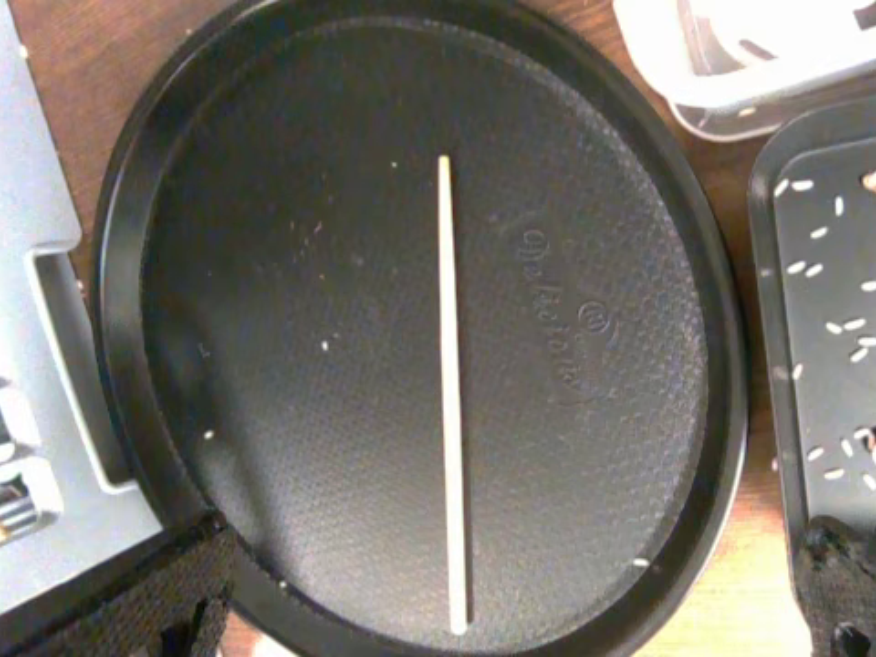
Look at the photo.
Q: Please estimate how far the chopstick at x=448, y=272 lies ahead of the gripper tips along its pointing axis. Give it in centimetres. Tell me briefly.
A: 19.2 centimeters more.
Q: Compared with the jaws, is the chopstick at x=448, y=272 on the left or the right? Answer in a sentence.
A: I'm going with left.
